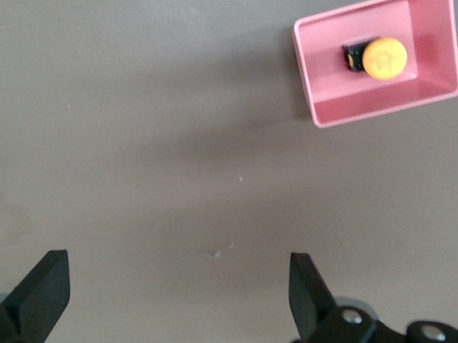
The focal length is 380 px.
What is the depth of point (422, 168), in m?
0.456
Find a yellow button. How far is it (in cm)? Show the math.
Location: (385, 56)
Opposite edges: (362, 58), (406, 58)
Span in pixels = 406 - 362 = 44 px
Real span ≈ 4.1 cm
Distance from the camera = focal length × real span / span in pixels = 380 × 4.1 / 44 = 35.4 cm
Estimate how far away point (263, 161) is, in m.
0.465
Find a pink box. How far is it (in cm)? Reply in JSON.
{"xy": [415, 17], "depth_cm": 39.9}
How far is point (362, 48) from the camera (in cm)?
38.2
